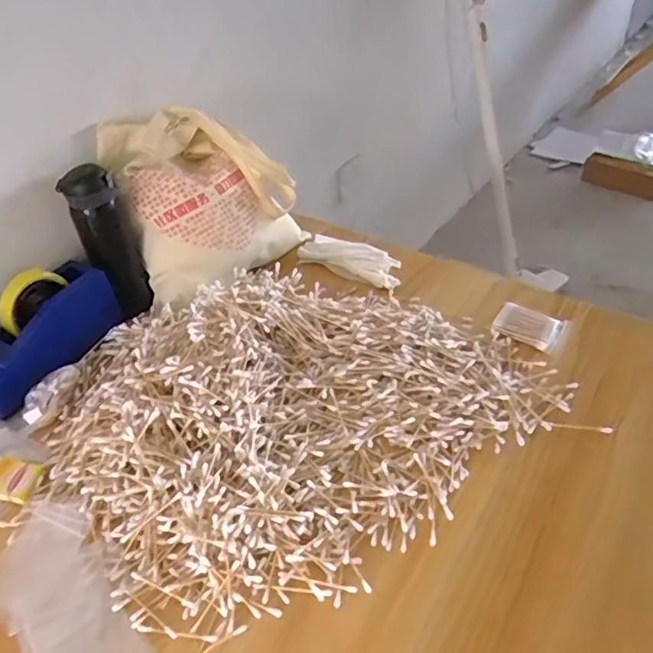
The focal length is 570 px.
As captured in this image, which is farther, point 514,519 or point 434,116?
point 434,116

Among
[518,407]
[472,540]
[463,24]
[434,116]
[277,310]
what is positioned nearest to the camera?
[472,540]

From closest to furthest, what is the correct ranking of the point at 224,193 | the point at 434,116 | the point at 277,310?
the point at 277,310 → the point at 224,193 → the point at 434,116

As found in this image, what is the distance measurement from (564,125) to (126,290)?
189.3cm

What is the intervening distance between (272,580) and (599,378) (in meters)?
0.524

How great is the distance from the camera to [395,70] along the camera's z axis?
1378 millimetres

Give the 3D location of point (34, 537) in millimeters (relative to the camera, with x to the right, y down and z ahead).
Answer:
(-291, 211, 566)

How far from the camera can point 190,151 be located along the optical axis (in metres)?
0.829

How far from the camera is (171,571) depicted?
528 millimetres

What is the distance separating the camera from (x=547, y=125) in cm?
227.6

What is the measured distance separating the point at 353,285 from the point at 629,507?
44.6cm

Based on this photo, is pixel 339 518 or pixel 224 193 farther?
pixel 224 193

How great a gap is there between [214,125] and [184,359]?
0.348 metres

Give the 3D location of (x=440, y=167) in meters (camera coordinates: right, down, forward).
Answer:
(0.319, -0.446, 1.589)

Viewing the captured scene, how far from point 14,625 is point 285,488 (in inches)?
10.35

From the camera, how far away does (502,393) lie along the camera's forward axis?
652mm

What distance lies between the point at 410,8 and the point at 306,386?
984mm

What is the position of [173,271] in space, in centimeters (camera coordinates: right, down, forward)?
(-21.3, -7.7, 79.3)

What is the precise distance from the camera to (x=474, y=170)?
4.999 ft

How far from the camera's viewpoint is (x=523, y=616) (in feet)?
1.610

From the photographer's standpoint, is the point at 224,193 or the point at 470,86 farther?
the point at 470,86

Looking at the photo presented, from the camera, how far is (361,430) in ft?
2.028

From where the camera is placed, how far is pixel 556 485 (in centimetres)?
58.3
